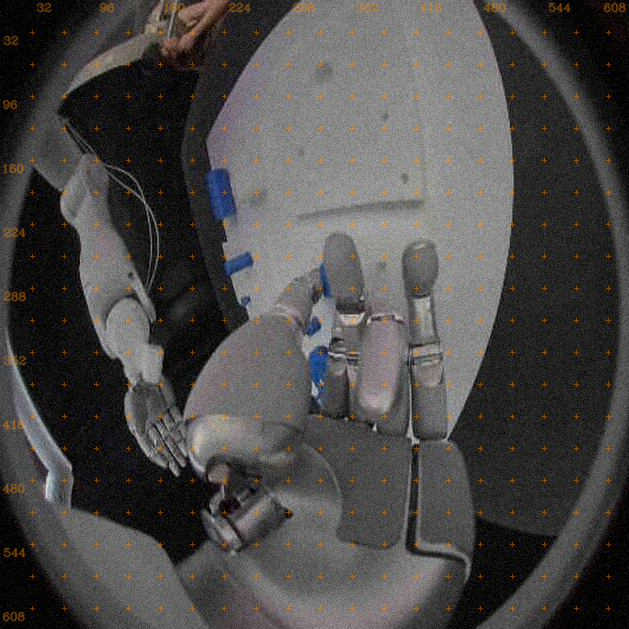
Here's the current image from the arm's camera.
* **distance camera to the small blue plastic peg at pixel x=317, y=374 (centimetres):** 20.2
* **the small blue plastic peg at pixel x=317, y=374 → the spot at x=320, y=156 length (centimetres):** 17.4
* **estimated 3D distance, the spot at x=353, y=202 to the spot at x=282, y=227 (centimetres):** 9.3
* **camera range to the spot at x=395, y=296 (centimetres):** 11.3
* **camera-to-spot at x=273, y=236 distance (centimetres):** 19.2
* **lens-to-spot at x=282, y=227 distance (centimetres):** 17.6
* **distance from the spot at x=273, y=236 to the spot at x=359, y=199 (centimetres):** 11.9
